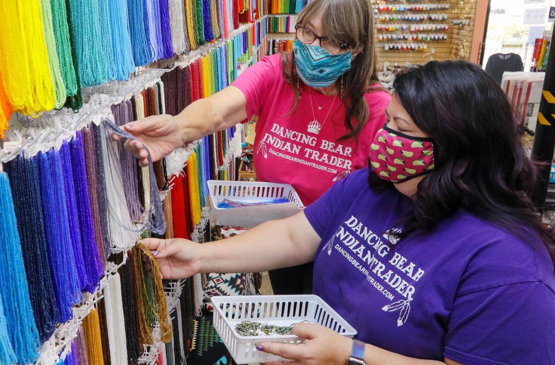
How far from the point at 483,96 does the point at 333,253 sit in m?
0.56

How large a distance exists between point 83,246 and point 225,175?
2280 mm

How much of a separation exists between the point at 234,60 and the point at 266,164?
4.65 ft

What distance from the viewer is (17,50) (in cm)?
79

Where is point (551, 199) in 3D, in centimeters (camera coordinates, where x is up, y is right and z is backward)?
(-12, 186, -356)

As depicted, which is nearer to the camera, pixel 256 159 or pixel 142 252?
pixel 142 252

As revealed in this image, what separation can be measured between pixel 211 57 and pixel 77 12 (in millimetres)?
1558

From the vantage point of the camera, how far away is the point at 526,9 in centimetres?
862

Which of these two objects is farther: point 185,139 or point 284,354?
point 185,139

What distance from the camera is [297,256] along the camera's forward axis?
1.64 metres

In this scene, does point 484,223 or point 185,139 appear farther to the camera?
point 185,139

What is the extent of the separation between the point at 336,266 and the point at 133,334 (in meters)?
0.62

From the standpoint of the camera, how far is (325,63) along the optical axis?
1.82 metres

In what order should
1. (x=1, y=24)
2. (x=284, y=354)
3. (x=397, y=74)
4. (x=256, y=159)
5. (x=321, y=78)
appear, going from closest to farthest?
(x=1, y=24) → (x=284, y=354) → (x=397, y=74) → (x=321, y=78) → (x=256, y=159)

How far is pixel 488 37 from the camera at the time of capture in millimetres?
8856

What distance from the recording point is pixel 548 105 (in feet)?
10.4

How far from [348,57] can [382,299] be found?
94 cm

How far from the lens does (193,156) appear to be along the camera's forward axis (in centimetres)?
216

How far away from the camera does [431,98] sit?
1190 millimetres

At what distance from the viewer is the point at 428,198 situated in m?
1.19

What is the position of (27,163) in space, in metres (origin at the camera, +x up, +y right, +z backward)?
(0.03, -0.42, -0.81)

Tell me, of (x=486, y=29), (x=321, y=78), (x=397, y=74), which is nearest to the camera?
(x=397, y=74)

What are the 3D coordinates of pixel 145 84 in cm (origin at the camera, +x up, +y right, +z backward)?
(29, -40, -148)
